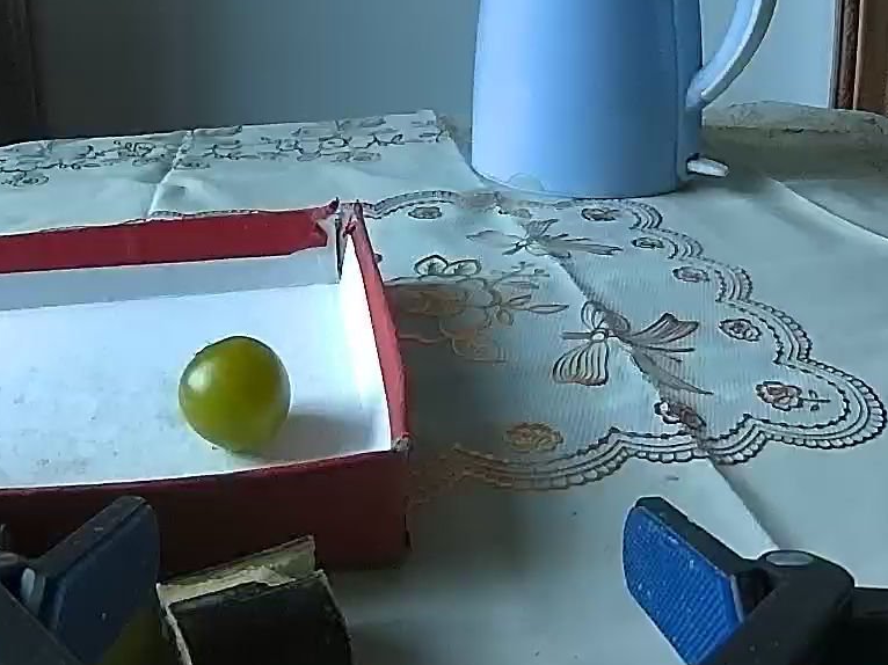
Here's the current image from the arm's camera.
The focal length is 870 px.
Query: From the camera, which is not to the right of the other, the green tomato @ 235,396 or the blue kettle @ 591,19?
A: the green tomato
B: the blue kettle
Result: A: the green tomato
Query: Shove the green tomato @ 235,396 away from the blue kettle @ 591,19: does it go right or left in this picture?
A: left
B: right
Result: A: left
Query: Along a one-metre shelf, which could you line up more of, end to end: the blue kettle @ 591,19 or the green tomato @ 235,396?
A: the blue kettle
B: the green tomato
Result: B: the green tomato
